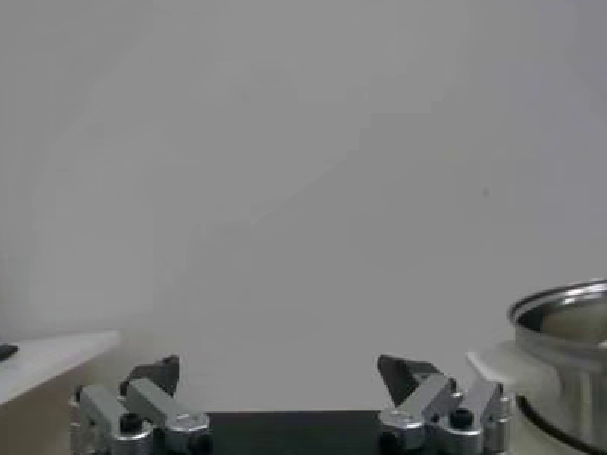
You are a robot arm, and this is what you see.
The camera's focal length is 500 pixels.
**What's the spatial distance between the spot at pixel (480,303) and the spot at pixel (247,322), in centimeters?**
About 30.6 cm.

**Between the spot at pixel (14,126) and the spot at pixel (200,272), how far is it, in centimeters?**
Looks like 36.6 cm.

**how far between the spot at pixel (359,348) and the spot at pixel (335,236)
Give it in centimeters.**
approx 15.3 cm

